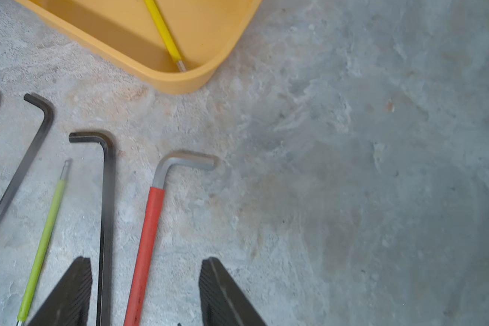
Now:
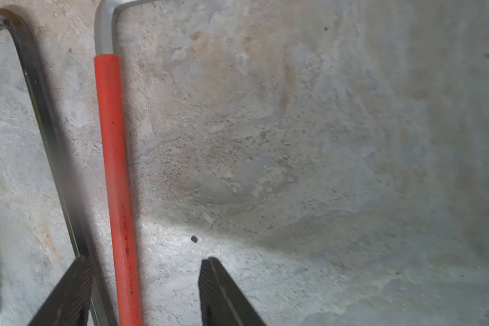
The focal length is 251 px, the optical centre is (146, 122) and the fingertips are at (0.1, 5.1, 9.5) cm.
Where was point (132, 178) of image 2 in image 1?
[150, 268]
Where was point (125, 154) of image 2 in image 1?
[151, 251]
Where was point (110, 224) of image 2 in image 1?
[128, 296]
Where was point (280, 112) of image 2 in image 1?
[250, 260]
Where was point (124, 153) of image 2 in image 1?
[151, 250]
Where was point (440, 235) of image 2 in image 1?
out of view
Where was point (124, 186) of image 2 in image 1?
[145, 273]
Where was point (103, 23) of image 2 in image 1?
[162, 169]
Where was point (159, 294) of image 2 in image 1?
out of view
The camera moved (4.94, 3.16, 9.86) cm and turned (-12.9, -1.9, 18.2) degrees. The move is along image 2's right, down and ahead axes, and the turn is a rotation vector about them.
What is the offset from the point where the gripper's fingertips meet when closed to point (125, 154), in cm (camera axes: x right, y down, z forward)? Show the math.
Same point in image 1: (151, 251)
Lens distortion: small
Corrected for the turn = (151, 251) rotated by (12.9, 1.9, -18.2) degrees = (187, 179)
Disparity in x = 187 - 125 = 62 px
Pixels from centre = 187 - 146 = 41 px
Depth = (focal length * move right - pixels from centre * move ahead) / disparity = (251 * 4.94 - 41 * 9.86) / 62 = (1239.94 - 404.26) / 62 = 835.68 / 62 = 13.5 cm
Right of the camera = (x - centre x) * depth / focal length = (125 - 146) * 13.5 / 251 = -1.1 cm
Down from the camera = (y - centre y) * depth / focal length = (154 - 122) * 13.5 / 251 = 1.7 cm
Offset = (right, down, depth) - fingertips = (-1.1, 1.7, 13.5) - (0.1, 5.1, 9.5) = (-1.2, -3.4, 4.0) cm
Between the fingers? no
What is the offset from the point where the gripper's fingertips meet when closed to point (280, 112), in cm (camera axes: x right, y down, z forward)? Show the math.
Same point in image 1: (250, 260)
Lens distortion: small, but non-square pixels can throw off triangulation
Depth: about 12.9 cm
Right of the camera = (x - centre x) * depth / focal length = (280 - 146) * 12.9 / 251 = 6.9 cm
Down from the camera = (y - centre y) * depth / focal length = (112 - 122) * 12.9 / 251 = -0.5 cm
Offset = (right, down, depth) - fingertips = (6.9, -0.5, 12.9) - (0.1, 5.1, 9.5) = (6.8, -5.6, 3.4) cm
Between the fingers? no
